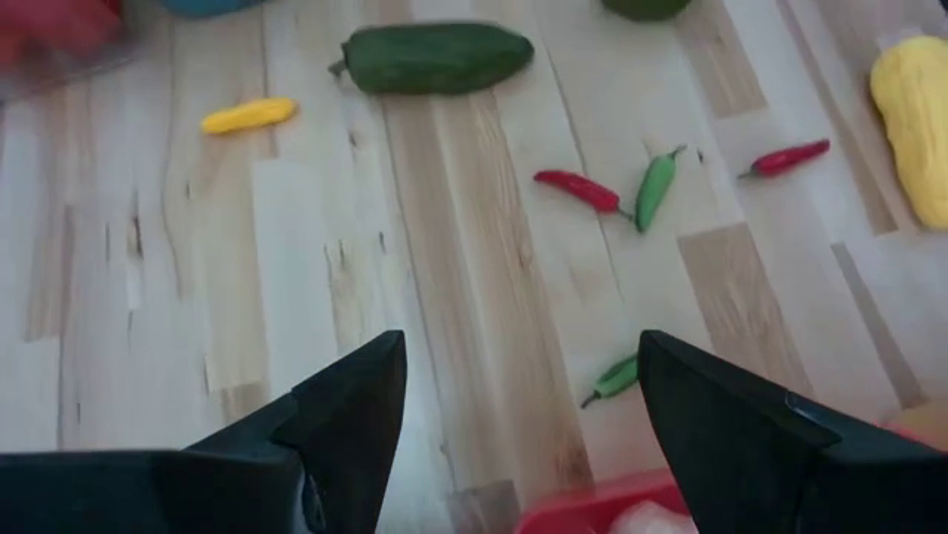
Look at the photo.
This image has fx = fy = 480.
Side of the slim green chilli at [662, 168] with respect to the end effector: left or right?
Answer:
I'm going with right.
